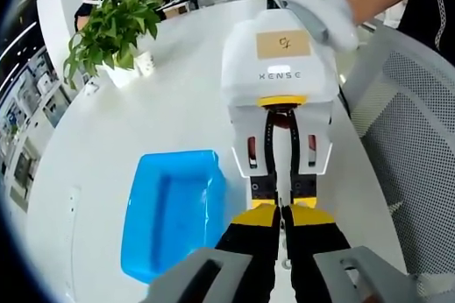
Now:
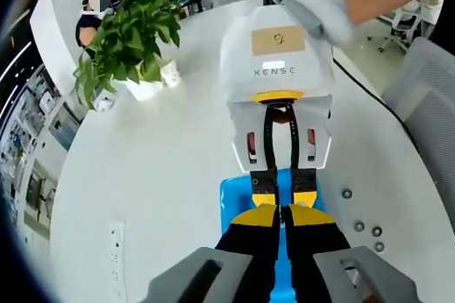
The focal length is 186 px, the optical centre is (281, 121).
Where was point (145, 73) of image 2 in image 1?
[120, 61]
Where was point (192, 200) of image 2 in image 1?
[129, 176]
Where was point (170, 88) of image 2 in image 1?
[144, 76]
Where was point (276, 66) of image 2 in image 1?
moved
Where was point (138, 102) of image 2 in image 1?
[116, 87]
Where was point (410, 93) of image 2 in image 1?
[373, 91]
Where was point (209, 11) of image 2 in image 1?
[205, 9]
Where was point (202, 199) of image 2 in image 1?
hidden
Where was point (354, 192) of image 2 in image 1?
hidden
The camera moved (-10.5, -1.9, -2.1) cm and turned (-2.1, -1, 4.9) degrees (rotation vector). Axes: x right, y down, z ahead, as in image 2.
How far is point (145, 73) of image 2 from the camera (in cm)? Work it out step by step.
Same point in image 1: (120, 61)
Lens distortion: too large to triangulate
Depth ≈ 37.5 cm
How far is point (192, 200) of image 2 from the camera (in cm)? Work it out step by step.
Same point in image 1: (129, 176)
Lens distortion: too large to triangulate
Depth ≈ 25.8 cm
